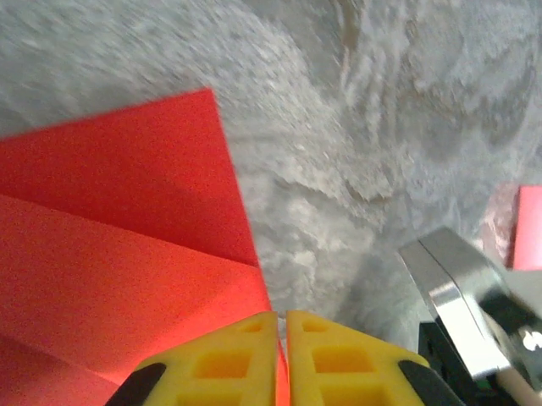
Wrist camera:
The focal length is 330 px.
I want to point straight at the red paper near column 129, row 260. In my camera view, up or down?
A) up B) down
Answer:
A)
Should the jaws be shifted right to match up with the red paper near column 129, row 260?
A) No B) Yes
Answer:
A)
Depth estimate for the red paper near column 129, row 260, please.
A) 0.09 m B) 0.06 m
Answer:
A)
